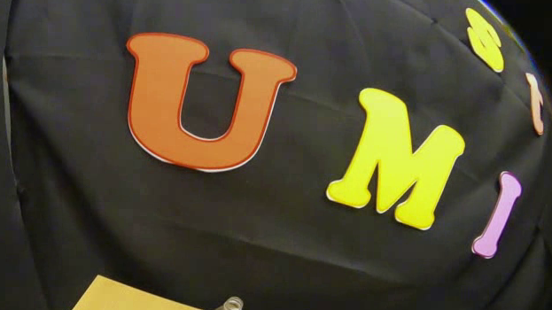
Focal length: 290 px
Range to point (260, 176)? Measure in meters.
roughly 0.578 meters
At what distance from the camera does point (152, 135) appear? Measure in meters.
roughly 0.515 meters
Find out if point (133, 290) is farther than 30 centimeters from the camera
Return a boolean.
true
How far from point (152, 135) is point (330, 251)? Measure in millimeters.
roughly 498 millimeters
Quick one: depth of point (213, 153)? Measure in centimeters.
roughly 54.9 centimeters
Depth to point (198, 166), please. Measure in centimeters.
roughly 55.0 centimeters
